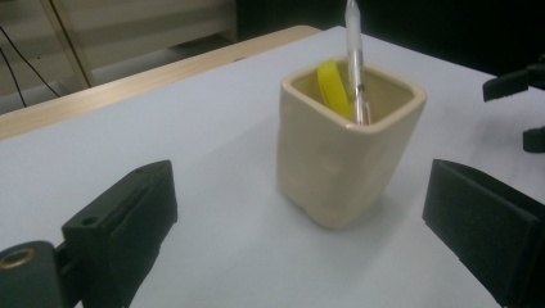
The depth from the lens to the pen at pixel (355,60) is 8.5 inches.
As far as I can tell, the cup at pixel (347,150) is 6.5 inches from the camera.
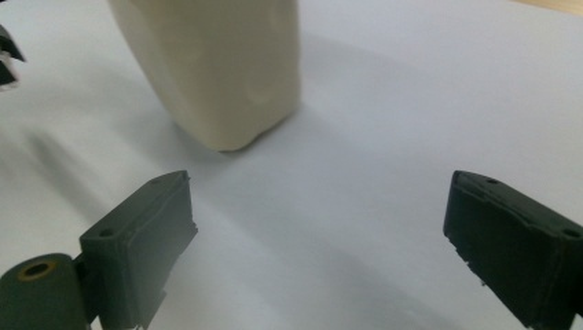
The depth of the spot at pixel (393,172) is 7.0 inches.
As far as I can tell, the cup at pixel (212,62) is 5.4 inches from the camera.
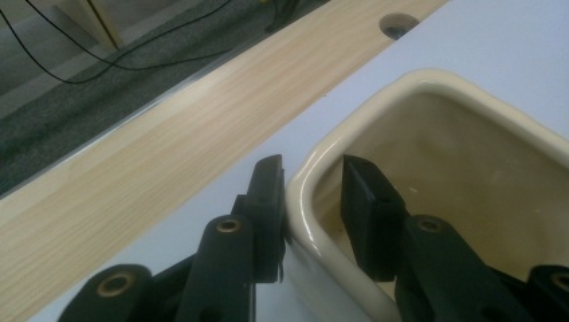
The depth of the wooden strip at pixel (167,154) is 9.1 inches.
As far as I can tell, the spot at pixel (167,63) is 47.5 inches from the camera.
